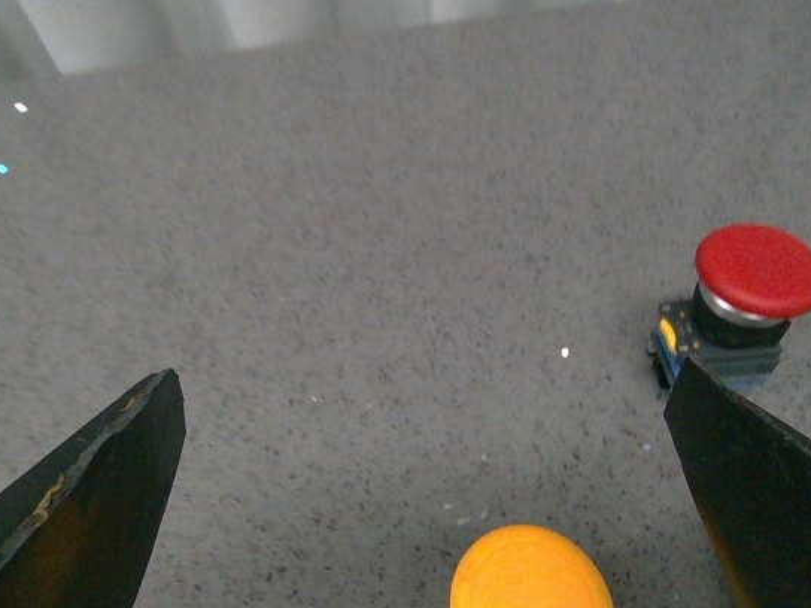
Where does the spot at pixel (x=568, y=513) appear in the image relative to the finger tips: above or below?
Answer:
below
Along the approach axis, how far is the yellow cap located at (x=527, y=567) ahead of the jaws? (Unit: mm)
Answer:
10
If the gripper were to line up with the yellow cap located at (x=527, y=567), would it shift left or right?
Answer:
right
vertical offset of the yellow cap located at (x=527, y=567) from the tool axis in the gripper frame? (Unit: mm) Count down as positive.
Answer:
69
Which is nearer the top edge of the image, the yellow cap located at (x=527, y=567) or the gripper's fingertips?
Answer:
the gripper's fingertips
